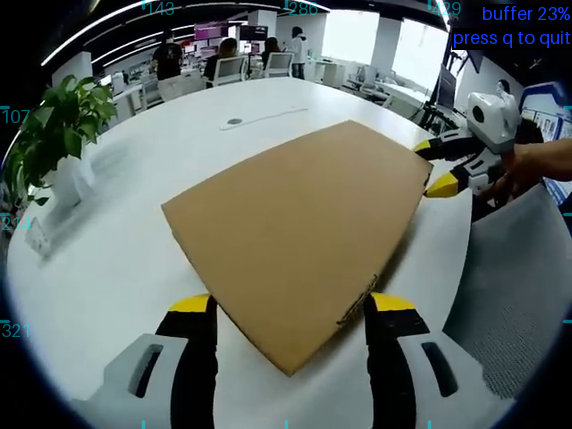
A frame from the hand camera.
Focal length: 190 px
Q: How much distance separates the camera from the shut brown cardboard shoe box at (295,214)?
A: Roughly 5.0 inches
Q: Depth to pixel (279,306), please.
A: Roughly 3.5 inches
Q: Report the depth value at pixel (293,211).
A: Roughly 5.1 inches
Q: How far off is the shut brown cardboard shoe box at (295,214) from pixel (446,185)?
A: Roughly 7.3 inches
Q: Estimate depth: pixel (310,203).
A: Roughly 5.3 inches
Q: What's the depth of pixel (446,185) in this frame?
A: Roughly 6.5 inches
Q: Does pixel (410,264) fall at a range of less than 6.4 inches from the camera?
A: No
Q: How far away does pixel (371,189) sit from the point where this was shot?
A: Roughly 6.0 inches
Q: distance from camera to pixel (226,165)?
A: Roughly 12.5 inches
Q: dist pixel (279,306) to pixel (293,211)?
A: Roughly 2.5 inches
